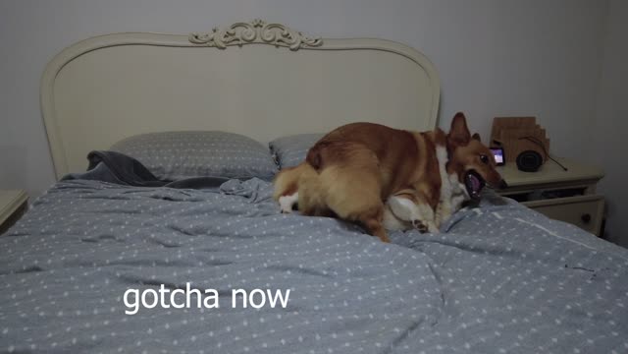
Query: How far from the corgi dog at (389, 176) is the gray pillow at (199, 154) (metres)? Digits only.
Result: 0.69
Query: How far from pixel (282, 197) is the nightstand at (558, 192) (metres)? Digits only.
Result: 1.36
Query: How far from pixel (160, 102) is pixel (461, 74) (metres)? Digits only.
Result: 1.36
Query: Please report the distance between the lens and pixel (282, 197). Use metres. Digits only.
Result: 1.70
